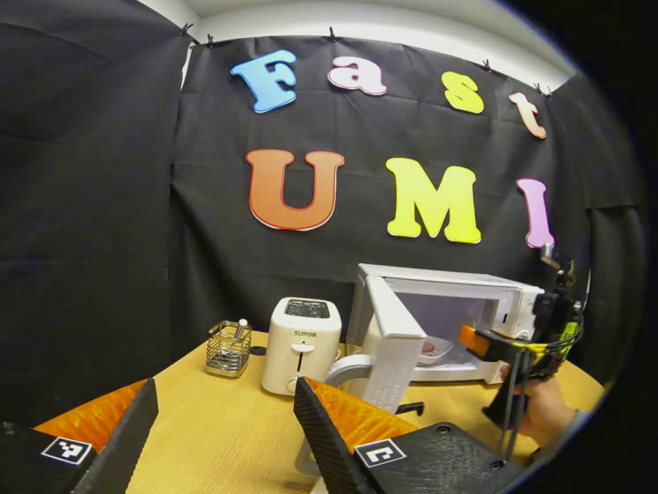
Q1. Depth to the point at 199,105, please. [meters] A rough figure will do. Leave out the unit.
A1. 0.83

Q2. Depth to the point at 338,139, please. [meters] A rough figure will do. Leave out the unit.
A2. 0.87

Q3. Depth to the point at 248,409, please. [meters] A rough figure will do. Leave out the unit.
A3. 0.35

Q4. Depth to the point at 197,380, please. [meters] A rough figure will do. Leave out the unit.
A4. 0.40

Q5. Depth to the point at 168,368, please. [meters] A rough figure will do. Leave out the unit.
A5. 0.41

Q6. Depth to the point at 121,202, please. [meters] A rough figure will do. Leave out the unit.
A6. 0.62

